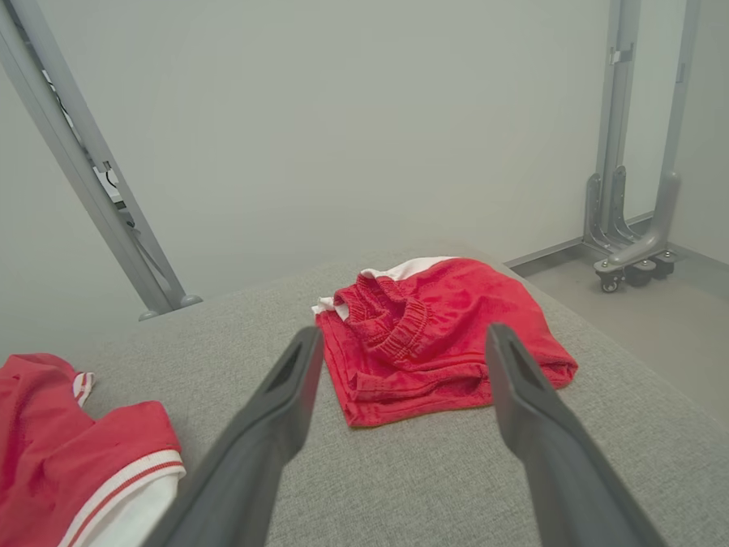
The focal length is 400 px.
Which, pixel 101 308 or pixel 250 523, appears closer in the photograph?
pixel 250 523

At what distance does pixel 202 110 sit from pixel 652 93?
93.1 cm

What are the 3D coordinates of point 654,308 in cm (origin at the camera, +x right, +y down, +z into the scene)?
(61.7, 7.3, 79.4)

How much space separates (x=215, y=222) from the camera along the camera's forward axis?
2.498 feet

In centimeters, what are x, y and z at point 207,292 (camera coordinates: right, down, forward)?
(-30.4, 3.9, 80.8)

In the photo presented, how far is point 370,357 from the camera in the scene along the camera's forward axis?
0.288 metres

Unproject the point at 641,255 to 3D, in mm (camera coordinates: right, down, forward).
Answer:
(629, -43, 860)

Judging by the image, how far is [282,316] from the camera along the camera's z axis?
1.316ft

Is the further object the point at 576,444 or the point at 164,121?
the point at 164,121

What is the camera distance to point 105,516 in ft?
0.697

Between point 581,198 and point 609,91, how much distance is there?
236mm

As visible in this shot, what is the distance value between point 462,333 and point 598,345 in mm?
112

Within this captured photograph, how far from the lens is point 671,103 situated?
0.779 metres

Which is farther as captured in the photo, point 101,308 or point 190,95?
point 101,308

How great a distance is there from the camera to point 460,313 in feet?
0.899

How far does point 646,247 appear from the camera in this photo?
85.9cm

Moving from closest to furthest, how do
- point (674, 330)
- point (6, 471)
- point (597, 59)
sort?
point (6, 471)
point (674, 330)
point (597, 59)

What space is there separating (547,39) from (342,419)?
2.757 feet

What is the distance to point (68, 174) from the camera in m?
0.668

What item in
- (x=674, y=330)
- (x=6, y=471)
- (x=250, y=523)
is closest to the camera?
(x=250, y=523)

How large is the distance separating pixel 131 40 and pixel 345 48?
319 millimetres

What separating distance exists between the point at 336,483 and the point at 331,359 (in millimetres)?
101

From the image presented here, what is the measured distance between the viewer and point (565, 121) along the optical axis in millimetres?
857
